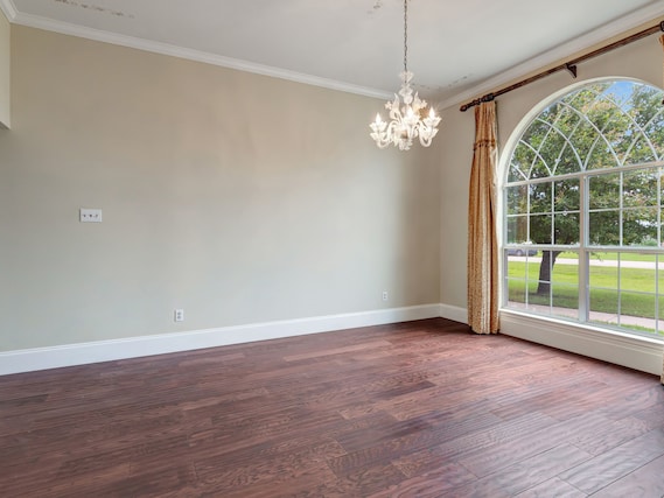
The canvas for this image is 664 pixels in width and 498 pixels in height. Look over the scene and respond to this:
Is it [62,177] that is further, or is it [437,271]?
[437,271]

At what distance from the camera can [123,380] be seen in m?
3.03

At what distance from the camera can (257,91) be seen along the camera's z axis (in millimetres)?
4109

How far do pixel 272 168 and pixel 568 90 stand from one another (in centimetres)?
333

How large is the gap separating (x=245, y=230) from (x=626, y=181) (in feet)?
12.7

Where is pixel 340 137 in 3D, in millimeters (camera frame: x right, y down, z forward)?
(105, -1458, 4639)

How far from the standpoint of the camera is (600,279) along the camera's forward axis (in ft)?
12.1

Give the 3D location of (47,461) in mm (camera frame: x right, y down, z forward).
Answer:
(-1568, 1170, 1935)

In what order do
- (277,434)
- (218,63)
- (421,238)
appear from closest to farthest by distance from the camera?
(277,434) → (218,63) → (421,238)

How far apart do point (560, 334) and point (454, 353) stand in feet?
4.00

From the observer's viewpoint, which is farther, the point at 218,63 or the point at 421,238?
the point at 421,238

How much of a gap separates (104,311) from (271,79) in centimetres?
311

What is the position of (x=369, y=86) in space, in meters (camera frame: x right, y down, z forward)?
(0.49, -2.13, 4.69)

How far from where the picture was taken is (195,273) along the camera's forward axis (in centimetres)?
384

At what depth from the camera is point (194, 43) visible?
358cm

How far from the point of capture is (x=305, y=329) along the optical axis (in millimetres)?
4448

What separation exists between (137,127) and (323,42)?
2.07m

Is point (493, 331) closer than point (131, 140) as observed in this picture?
No

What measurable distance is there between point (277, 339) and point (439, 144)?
144 inches

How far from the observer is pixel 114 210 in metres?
3.48

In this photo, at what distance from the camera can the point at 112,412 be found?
2492mm

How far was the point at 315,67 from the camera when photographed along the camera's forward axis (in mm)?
4127

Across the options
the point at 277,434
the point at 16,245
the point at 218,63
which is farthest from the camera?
the point at 218,63
